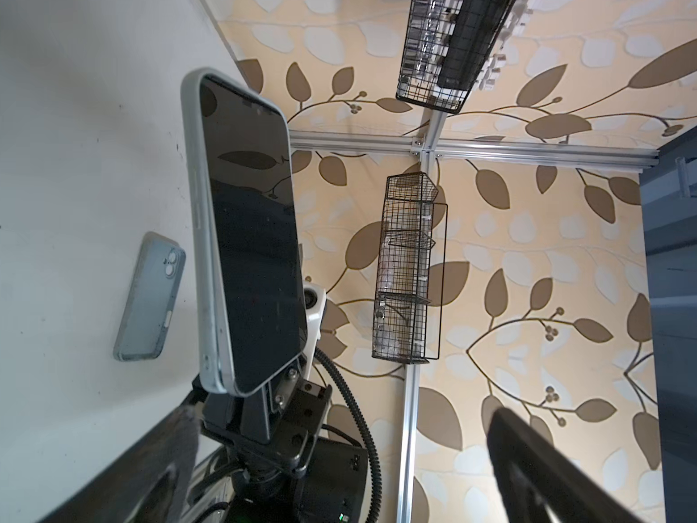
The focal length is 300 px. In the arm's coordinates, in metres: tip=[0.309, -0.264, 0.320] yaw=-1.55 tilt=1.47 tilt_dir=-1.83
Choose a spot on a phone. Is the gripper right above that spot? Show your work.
Phone: at (254, 246)
Going straight down, the gripper lands: left of the picture
Gap right in the picture ≈ 0.077 m
Gap up in the picture ≈ -0.003 m
Picture right, in the arm's axes = (cos(yaw), sin(yaw)) = (cos(-1.55), sin(-1.55)) = (0.021, -1.000)
Picture up, in the arm's axes = (-sin(yaw), cos(yaw)) = (1.000, 0.021)
Move = gap right * picture right + gap up * picture up = 0.077 * (0.021, -1.000) + (-0.003) * (1.000, 0.021) = (-0.001, -0.077) m
New position = tip + move = (0.309, -0.264) + (-0.001, -0.077) = (0.308, -0.341) m
Length of the move = sqrt((-0.001)^2 + (-0.077)^2) = 0.077 m
Lined up (within 0.02 m)? 0.077 >= 0.02, so no
